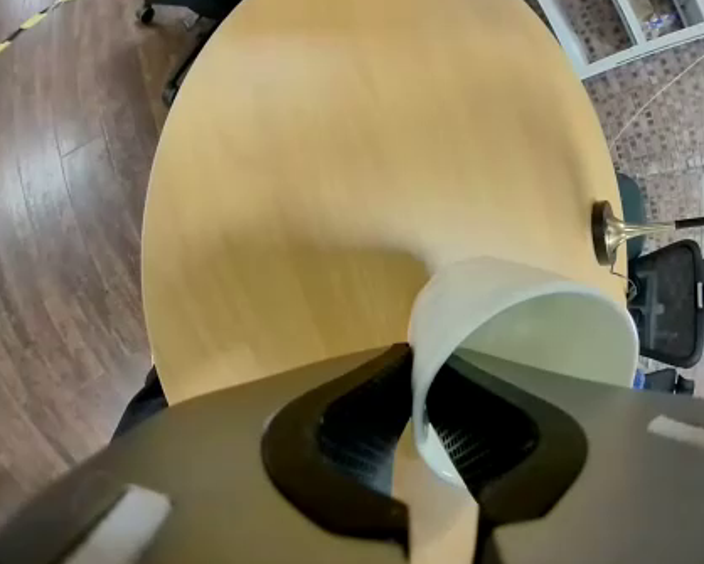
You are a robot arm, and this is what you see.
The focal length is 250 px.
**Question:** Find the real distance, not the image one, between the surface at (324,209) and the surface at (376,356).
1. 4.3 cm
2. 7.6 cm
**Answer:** 2

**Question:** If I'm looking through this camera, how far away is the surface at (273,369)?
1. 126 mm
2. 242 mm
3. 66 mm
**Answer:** 1

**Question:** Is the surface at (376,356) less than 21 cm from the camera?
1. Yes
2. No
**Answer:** 1

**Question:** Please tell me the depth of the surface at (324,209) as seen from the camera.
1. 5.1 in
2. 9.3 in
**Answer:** 1

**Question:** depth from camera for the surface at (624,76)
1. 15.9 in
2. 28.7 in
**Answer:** 2

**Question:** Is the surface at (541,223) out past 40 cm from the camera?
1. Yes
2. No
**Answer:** 2

